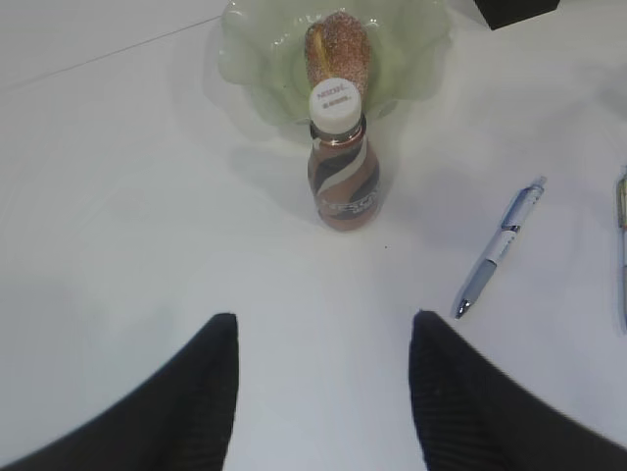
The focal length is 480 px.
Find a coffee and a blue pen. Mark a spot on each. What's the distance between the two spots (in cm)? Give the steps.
Coffee: at (343, 177), depth ≈ 34.5 cm
Blue pen: at (501, 245), depth ≈ 40.6 cm
Offset in the image plane ≈ 14.6 cm
Depth offset = 40.6 - 34.5 = 6.1 cm
Distance = sqrt(offset in the image plane^2 + depth offset^2) = sqrt(14.6^2 + 6.1^2) = 15.8 cm
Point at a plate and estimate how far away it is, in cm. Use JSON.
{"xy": [255, 59], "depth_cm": 48.8}
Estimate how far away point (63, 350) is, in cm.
42.4
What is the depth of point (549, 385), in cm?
37.0
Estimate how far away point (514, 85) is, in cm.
47.3
